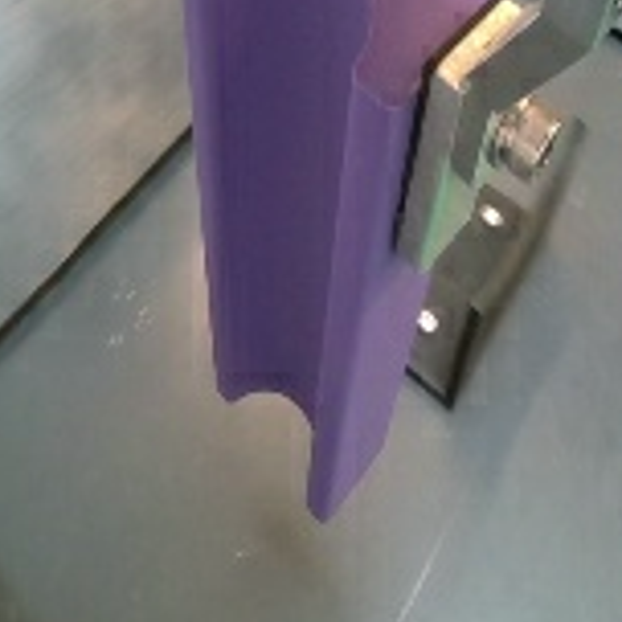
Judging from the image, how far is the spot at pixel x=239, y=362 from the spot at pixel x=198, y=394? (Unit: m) 0.132 m
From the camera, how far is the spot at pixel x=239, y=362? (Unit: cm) 23.9 cm
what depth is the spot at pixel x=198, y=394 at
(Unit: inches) 14.3 in
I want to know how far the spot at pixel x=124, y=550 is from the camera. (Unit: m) 0.327 m
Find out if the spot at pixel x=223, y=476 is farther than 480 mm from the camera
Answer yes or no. No
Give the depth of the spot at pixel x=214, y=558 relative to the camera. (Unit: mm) 327 mm
